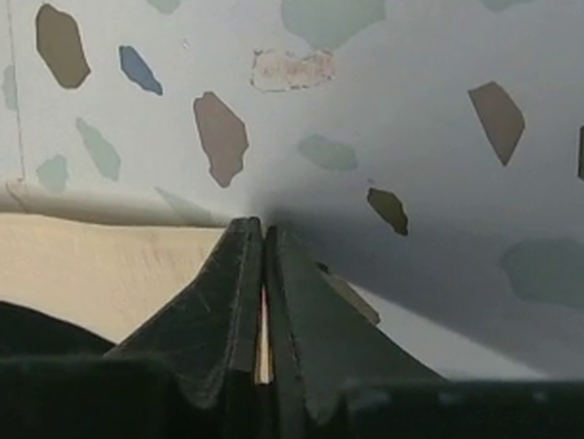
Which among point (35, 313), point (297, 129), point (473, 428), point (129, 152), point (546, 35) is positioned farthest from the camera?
point (35, 313)

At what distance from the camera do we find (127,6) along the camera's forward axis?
0.455 feet

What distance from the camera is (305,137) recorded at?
0.14 meters

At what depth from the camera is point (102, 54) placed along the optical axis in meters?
0.15

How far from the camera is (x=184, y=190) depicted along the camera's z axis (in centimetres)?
16.0

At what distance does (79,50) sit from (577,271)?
0.339 ft

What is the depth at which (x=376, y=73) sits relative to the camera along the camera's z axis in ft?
0.40

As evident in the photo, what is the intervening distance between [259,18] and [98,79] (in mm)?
45

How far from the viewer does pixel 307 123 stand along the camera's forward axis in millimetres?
134

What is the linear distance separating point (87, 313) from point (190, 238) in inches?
1.99

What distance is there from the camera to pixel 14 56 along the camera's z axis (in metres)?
0.16

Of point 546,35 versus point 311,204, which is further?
point 311,204

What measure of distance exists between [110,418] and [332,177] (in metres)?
0.11

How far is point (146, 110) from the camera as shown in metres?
0.15

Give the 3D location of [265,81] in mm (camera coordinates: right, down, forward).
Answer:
(-5, -25, 133)

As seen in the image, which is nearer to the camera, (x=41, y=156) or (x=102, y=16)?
(x=102, y=16)

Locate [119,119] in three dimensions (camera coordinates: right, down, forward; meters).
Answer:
(-0.036, -0.021, 0.157)

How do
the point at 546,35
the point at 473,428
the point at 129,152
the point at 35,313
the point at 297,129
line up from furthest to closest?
the point at 35,313 → the point at 129,152 → the point at 297,129 → the point at 546,35 → the point at 473,428

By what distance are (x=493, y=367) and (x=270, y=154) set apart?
5.7 centimetres

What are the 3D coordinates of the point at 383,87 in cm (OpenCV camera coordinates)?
(1.5, -2.2, 12.2)

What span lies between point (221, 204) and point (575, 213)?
70mm

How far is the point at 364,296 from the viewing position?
151 millimetres

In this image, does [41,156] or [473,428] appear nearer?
[473,428]
